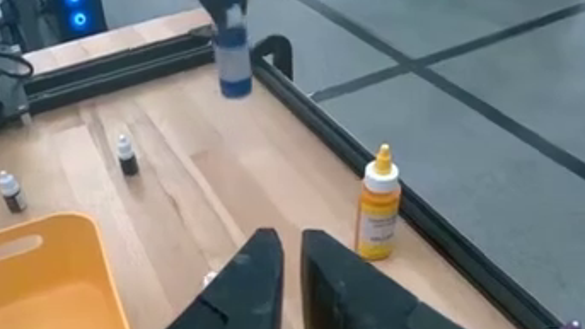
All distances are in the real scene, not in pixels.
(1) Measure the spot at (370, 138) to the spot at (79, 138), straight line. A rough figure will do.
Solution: Approx. 1477 millimetres.
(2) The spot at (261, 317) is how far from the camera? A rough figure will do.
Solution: Approx. 70 millimetres.
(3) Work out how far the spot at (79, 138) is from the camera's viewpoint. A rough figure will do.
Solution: Approx. 679 millimetres.
